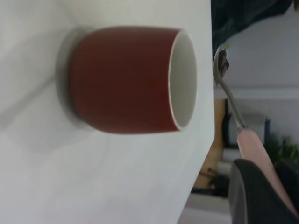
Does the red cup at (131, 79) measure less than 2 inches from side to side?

no

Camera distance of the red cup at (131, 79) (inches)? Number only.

8.0

